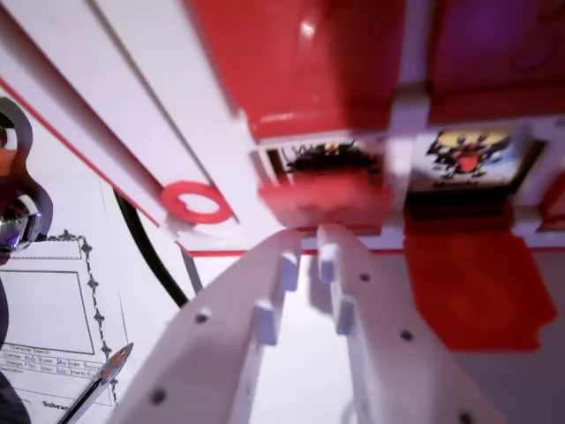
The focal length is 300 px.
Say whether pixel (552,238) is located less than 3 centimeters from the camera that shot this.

No.

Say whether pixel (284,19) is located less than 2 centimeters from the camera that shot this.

No.

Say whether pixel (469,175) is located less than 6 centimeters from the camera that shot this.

No.

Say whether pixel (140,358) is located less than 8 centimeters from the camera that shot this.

No.

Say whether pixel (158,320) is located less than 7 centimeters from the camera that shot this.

No.

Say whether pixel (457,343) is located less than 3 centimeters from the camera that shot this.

No.

